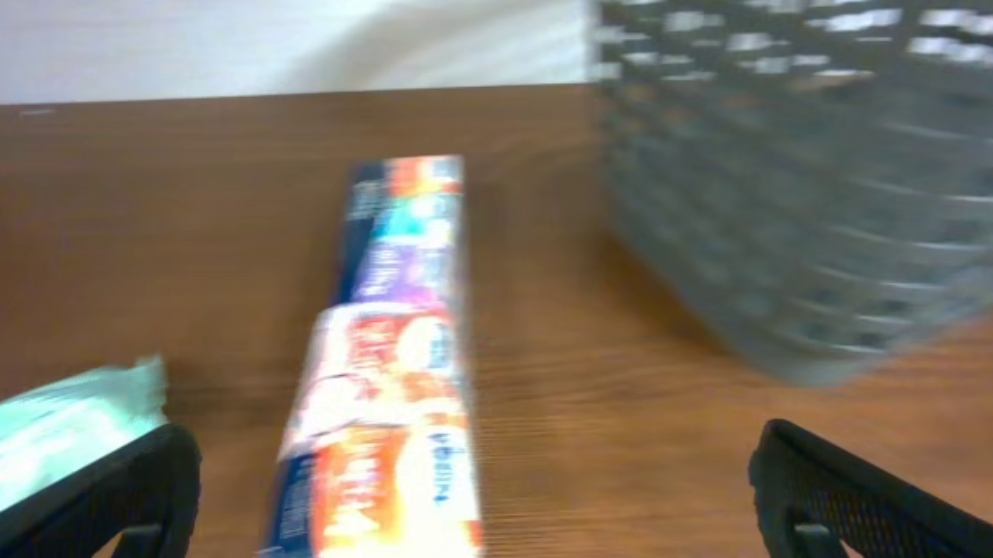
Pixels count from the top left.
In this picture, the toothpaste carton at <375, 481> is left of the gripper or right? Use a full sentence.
The side of the gripper that the toothpaste carton at <375, 481> is on is the left.
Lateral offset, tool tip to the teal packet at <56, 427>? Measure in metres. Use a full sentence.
Lining my fingers up with the teal packet at <56, 427> takes a sideways move of 0.189 m to the left.
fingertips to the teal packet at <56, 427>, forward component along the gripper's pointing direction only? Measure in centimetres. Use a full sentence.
Only counting the approach direction, the teal packet at <56, 427> is forward of the fingertip plane by 10.2 cm.
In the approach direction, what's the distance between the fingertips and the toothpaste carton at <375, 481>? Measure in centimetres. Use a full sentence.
The toothpaste carton at <375, 481> lies ahead of the gripper tips, along the gripper axis, by 6.6 cm.
